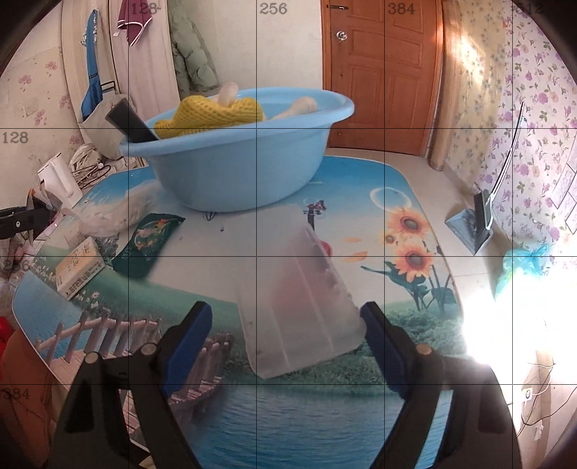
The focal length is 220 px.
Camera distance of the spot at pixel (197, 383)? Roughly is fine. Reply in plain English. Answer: About 0.10 m.
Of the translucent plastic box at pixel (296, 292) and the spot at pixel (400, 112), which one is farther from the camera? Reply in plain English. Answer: Probably the spot at pixel (400, 112).
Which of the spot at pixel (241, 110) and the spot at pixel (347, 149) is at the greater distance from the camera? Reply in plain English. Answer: The spot at pixel (347, 149), it's more distant.
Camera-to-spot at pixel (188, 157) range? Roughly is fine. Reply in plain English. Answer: Somewhere near 0.14 m.
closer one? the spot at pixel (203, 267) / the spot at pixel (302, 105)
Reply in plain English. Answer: It's the spot at pixel (302, 105).
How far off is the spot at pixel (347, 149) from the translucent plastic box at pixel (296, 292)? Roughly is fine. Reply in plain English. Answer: My estimate is 1.65 m.
